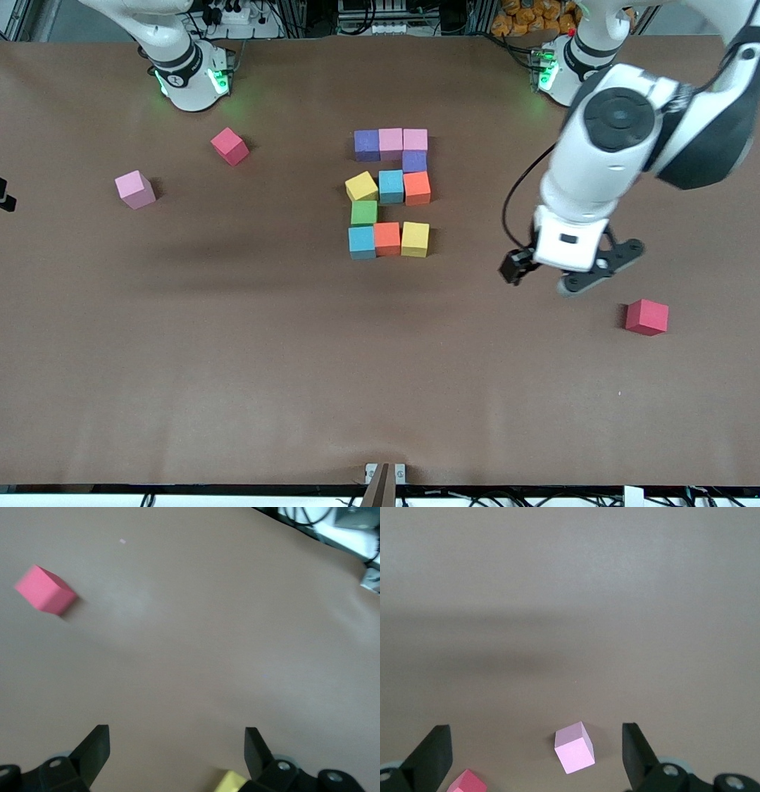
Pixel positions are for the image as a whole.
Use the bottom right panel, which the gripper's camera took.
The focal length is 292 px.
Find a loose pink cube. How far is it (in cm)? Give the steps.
Position in the image: (573, 746)
Endpoints: (565, 728), (582, 769)
Size in the image = √((582 - 565)² + (769 - 728)²) = 44 px
True size ≈ 8.2 cm
Distance = focal length · true size / size in the image = 292 · 8.2 / 44 = 54.4 cm
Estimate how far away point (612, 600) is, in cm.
57.2
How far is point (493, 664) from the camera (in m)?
0.597
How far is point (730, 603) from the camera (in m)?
0.565
